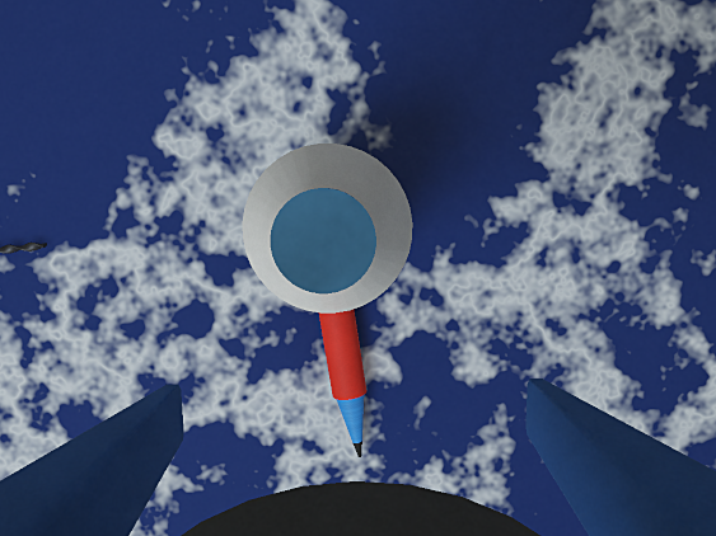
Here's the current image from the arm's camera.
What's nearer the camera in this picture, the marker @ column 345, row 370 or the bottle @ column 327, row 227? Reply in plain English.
Looking at the marker @ column 345, row 370 and the bottle @ column 327, row 227, the camera sits closer to the bottle.

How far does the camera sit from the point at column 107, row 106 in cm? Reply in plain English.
From the viewpoint of this photo, the point at column 107, row 106 is 28.9cm away.

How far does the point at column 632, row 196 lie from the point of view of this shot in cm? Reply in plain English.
In camera coordinates, the point at column 632, row 196 has a depth of 30.3cm.

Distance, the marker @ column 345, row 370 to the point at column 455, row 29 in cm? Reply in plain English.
In the real scene, the marker @ column 345, row 370 and the point at column 455, row 29 are separated by 18.2cm, point to point.

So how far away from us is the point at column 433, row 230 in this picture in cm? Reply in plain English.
The estimated depth of the point at column 433, row 230 from the camera is 30.3cm.

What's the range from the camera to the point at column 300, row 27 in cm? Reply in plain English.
From where the picture was taken, the point at column 300, row 27 is about 28.6cm away.

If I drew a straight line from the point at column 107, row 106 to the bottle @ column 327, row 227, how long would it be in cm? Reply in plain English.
In the real scene, the point at column 107, row 106 and the bottle @ column 327, row 227 are separated by 19.1cm, point to point.

